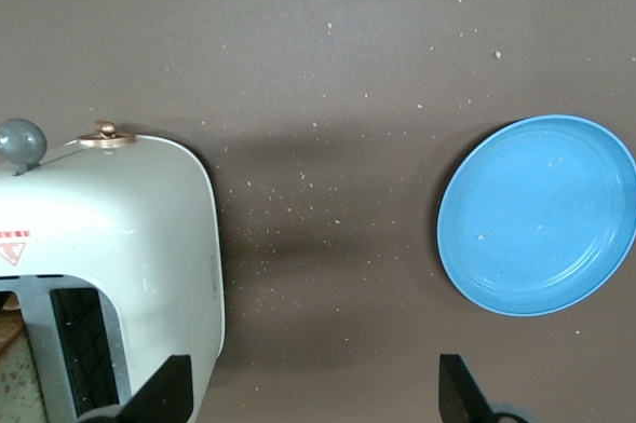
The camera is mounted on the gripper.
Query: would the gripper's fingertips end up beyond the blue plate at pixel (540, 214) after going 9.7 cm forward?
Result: no
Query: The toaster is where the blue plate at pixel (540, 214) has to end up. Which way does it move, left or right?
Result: left
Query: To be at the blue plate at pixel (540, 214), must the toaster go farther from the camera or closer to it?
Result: farther
